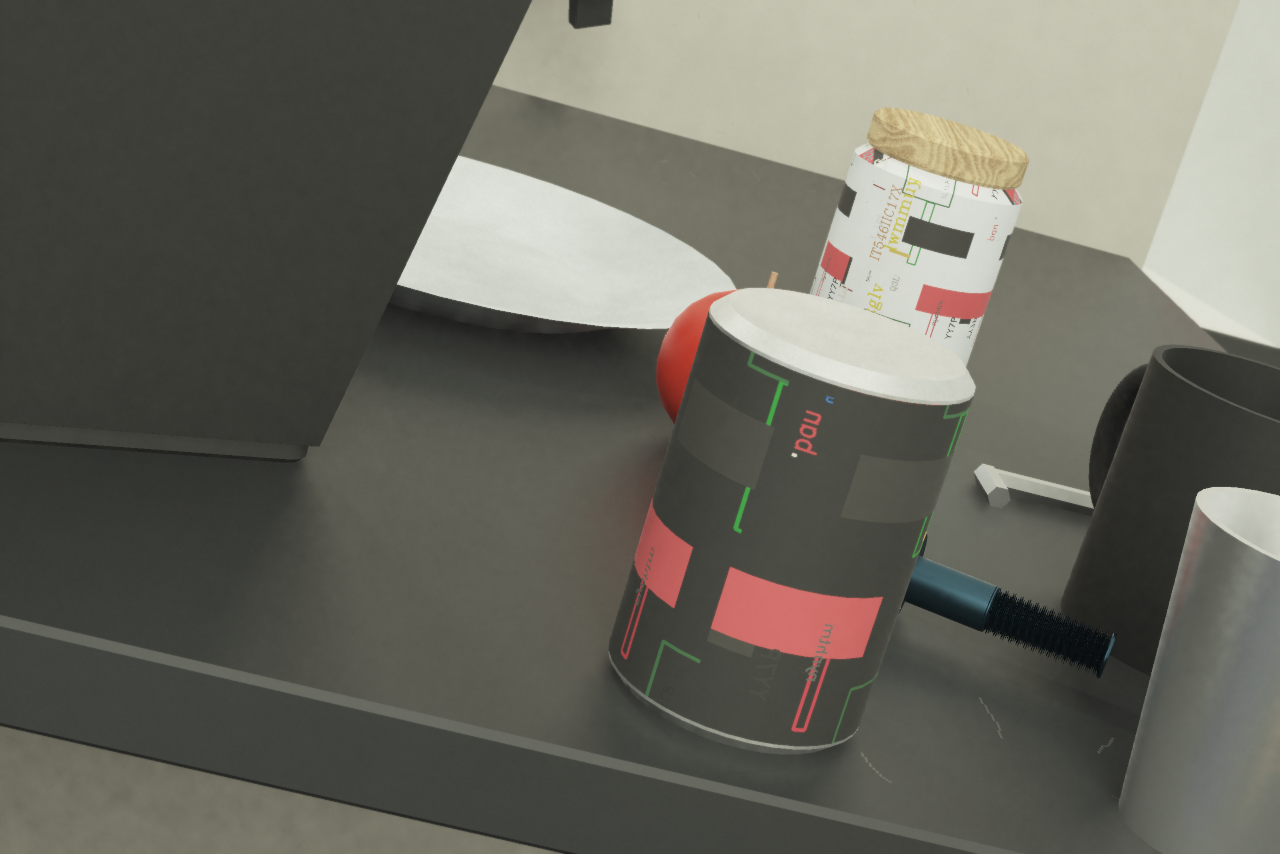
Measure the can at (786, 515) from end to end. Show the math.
Real span: about 12.5 cm
Opposite edges: (712, 739), (856, 307)
Apparent span = sqrt((856 - 712)^2 + (739 - 307)^2) = 455 px
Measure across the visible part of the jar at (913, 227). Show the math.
Real span: about 7.4 cm
Opposite edges: (839, 202), (1002, 258)
Apparent span = sqrt((1002 - 839)^2 + (258 - 202)^2) = 172 px
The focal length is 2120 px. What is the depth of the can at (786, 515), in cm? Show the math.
Depth = focal length * real span / apparent span = 2120 * 12.5 / 455 = 58.2 cm
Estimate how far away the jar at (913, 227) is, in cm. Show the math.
Depth = focal length * real span / apparent span = 2120 * 7.4 / 172 = 91.2 cm
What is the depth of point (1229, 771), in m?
0.56
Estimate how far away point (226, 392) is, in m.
0.64
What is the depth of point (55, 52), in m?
0.53
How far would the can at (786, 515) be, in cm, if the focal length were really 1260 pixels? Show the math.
Depth = focal length * real span / apparent span = 1260 * 12.5 / 455 = 34.6 cm
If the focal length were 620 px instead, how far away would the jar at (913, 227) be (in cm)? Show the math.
Depth = focal length * real span / apparent span = 620 * 7.4 / 172 = 26.7 cm
